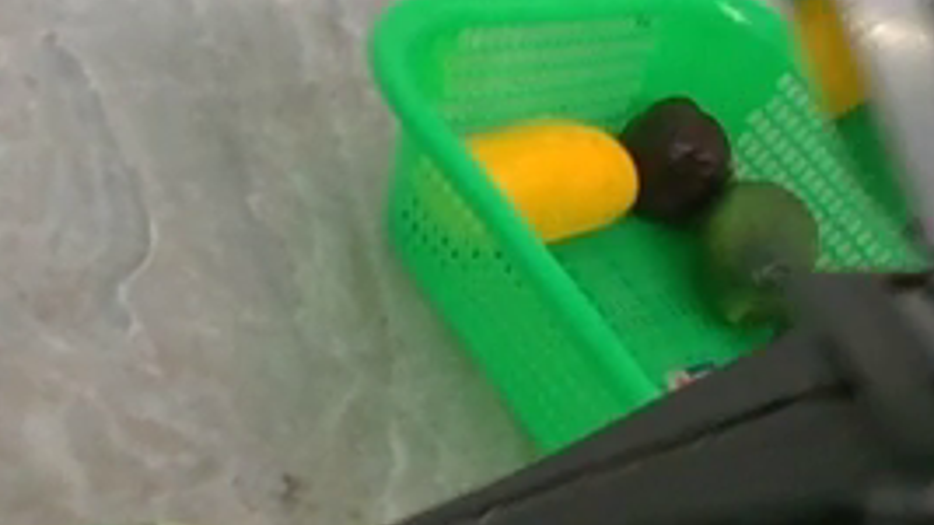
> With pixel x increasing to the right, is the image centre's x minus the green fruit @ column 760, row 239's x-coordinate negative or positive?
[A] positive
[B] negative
[B] negative
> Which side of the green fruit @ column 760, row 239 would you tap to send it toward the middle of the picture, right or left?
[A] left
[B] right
[B] right
